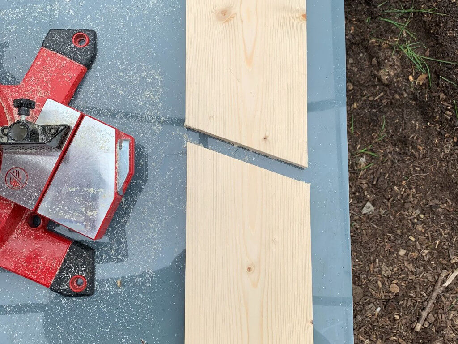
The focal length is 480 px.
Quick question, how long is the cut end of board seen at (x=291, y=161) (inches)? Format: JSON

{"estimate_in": 7.9}

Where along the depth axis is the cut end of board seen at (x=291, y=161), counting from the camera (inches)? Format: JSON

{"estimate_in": 29.5}

